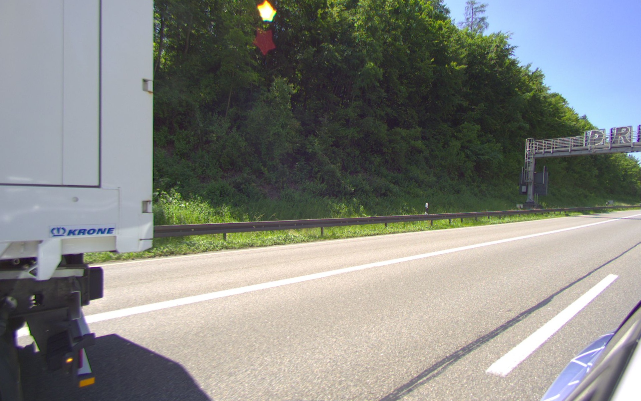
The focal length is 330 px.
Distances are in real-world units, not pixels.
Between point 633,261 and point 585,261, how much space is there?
1.08 meters

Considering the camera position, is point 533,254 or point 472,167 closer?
point 533,254

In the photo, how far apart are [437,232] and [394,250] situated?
6.29 metres

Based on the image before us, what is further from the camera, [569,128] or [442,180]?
[569,128]

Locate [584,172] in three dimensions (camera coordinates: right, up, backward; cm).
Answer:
(5931, 521, -7317)

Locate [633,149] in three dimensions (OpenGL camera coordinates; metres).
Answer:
(28.49, 4.04, -29.72)

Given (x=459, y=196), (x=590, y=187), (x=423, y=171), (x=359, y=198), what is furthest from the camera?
(x=590, y=187)

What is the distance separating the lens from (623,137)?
97.7 ft

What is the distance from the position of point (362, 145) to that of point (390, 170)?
3301mm

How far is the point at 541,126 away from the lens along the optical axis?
5225cm

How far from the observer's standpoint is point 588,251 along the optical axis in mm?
9723

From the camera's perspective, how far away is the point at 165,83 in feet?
6.77

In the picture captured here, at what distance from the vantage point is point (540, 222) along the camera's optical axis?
22726 millimetres

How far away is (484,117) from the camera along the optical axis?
4251cm

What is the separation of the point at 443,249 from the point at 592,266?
11.3 feet

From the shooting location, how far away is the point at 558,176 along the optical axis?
189ft

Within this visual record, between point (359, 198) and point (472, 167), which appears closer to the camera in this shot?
point (359, 198)

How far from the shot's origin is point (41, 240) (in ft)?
5.47

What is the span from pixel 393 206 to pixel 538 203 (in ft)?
71.0

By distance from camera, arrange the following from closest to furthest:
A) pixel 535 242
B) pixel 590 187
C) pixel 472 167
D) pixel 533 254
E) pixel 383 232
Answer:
pixel 533 254 < pixel 535 242 < pixel 383 232 < pixel 472 167 < pixel 590 187

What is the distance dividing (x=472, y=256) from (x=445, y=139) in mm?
34297

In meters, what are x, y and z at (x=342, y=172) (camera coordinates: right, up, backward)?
(1.88, 1.70, -24.26)

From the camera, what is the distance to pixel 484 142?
42.9m
